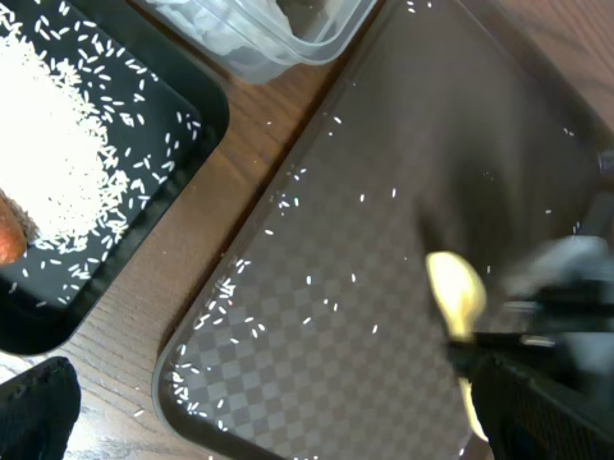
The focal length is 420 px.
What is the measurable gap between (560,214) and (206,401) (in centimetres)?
36.0

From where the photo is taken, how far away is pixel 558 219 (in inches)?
16.10

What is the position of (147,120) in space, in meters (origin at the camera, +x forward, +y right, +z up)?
(0.258, -0.102, 0.070)

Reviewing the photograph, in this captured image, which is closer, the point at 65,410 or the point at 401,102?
the point at 65,410

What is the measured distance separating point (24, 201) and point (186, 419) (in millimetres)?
176

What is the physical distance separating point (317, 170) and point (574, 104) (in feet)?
0.871

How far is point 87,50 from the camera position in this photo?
0.241m

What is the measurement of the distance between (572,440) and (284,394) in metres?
0.261

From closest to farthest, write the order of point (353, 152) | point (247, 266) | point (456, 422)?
1. point (247, 266)
2. point (353, 152)
3. point (456, 422)

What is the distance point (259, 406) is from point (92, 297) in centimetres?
14.2

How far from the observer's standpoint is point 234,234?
289mm

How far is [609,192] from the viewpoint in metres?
0.426

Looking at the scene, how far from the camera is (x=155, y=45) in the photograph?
239mm

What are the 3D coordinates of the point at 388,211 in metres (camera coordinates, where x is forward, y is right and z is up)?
(0.334, 0.063, 0.015)

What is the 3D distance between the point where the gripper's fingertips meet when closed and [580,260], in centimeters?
18.7

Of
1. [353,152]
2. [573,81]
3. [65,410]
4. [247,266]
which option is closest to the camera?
[65,410]

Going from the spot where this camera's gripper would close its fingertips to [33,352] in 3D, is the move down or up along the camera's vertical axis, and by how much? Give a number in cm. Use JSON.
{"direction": "down", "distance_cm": 3.2}

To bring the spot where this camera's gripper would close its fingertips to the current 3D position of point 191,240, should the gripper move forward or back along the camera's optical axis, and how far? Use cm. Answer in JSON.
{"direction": "forward", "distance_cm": 18.2}

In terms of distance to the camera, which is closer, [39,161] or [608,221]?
[39,161]

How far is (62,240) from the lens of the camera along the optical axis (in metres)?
0.241

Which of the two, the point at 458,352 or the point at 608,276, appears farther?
the point at 458,352

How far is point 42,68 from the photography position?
0.762 ft

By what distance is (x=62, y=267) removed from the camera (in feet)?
0.795

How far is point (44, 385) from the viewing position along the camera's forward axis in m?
0.078

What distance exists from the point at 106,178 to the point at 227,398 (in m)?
0.171

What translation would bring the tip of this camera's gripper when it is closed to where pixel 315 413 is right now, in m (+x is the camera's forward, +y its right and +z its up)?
(0.225, 0.015, -0.107)

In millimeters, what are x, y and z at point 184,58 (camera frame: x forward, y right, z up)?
(231, -70, 98)
